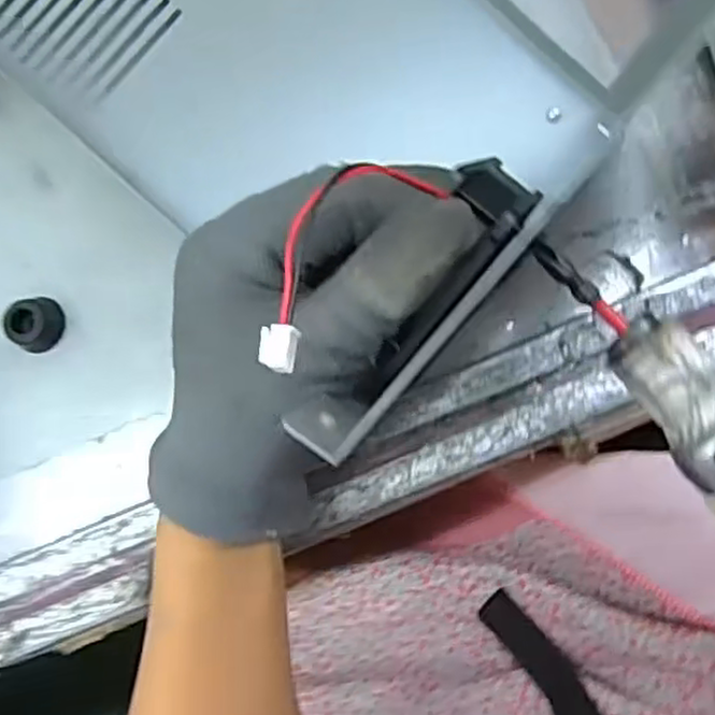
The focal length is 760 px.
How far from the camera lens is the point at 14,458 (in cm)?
35.2

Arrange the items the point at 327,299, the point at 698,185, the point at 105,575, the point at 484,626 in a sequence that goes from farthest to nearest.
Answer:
the point at 484,626, the point at 105,575, the point at 698,185, the point at 327,299

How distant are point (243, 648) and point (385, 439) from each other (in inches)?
3.89

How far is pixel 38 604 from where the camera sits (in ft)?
1.127

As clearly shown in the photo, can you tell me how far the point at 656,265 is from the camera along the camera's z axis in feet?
0.993

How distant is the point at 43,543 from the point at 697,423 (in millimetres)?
275

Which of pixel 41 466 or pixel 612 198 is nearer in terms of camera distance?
pixel 612 198

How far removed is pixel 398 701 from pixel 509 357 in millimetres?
233

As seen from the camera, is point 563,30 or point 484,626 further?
point 484,626

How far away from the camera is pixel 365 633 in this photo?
46.9 cm

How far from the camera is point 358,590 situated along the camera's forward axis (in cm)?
46.3

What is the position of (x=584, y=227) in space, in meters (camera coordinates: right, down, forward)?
(0.096, -0.055, 0.312)

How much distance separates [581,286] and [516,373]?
0.094 m

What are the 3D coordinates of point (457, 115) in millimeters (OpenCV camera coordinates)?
(41, -98, 305)

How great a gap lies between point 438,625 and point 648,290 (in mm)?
249

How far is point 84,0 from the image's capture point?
0.322 meters

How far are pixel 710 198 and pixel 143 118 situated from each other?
23.5cm

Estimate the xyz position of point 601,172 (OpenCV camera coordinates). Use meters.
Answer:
(0.103, -0.078, 0.312)

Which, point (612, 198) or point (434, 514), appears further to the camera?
point (434, 514)

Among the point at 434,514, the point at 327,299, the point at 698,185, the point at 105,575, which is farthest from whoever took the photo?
the point at 434,514

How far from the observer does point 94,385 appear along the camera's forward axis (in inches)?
13.87

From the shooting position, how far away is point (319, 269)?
23.4 cm

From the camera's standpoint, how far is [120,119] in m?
0.320
